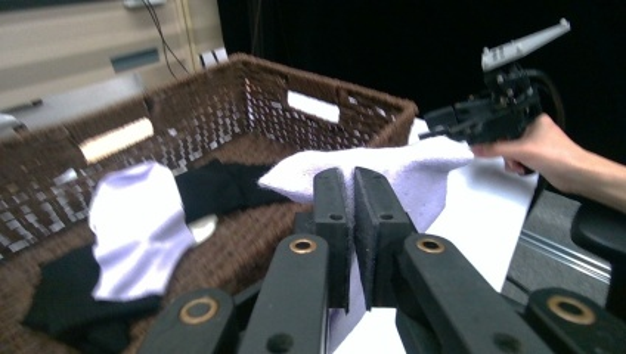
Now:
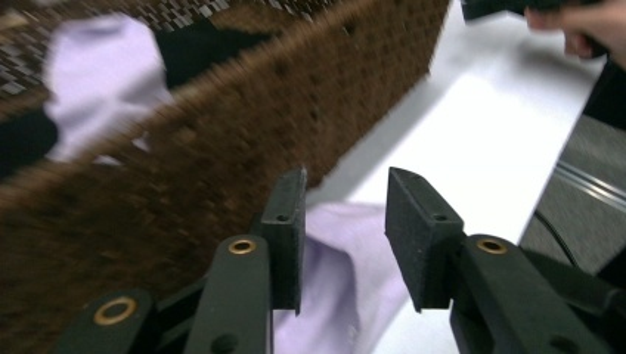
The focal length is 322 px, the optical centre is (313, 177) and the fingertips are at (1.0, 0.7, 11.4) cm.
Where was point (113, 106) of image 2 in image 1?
[144, 245]
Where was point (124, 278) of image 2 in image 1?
out of view
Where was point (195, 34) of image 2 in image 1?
[205, 172]
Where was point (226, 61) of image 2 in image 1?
[233, 194]
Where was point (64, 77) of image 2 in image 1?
[103, 219]
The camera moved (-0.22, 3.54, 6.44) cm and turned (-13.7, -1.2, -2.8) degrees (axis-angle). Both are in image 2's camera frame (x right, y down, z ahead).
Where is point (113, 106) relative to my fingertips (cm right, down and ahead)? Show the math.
In image 1: (144, 245)
Lens distortion: small
Without the rotation = (144, 245) rotated by (13.7, 1.2, 2.8) degrees = (154, 159)
Parallax in y = 159 − 106 = 53 px
Pixels from centre = 159 − 177 = -18 px
Depth = (focal length × move down − pixels from centre × move ahead) / parallax = (322 × 3.54 − (-18) × 6.44) / 53 = (1139.88 − (-115.92)) / 53 = 1255.8 / 53 = 23.7 cm
Right of the camera ≈ -14.9 cm
Down from the camera ≈ -5.3 cm
From the fingertips = (right, down, depth) − fingertips = (-14.9, -5.3, 23.7) − (1.0, 0.7, 11.4) = (-15.9, -6.0, 12.3) cm
Between the fingers? no
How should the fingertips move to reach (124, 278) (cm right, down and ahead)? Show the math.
In image 1: out of view, so can't triangulate
Depth ≈ 13.1 cm
Right of the camera = (x − centre x) × depth / focal length = (124 − 313) × 13.1 / 322 = -7.7 cm
Down from the camera = (y − centre y) × depth / focal length = (278 − 177) × 13.1 / 322 = 4.1 cm
From the fingertips = (right, down, depth) − fingertips = (-7.7, 4.1, 13.1) − (1.0, 0.7, 11.4) = (-8.7, 3.4, 1.7) cm
Between the fingers? no
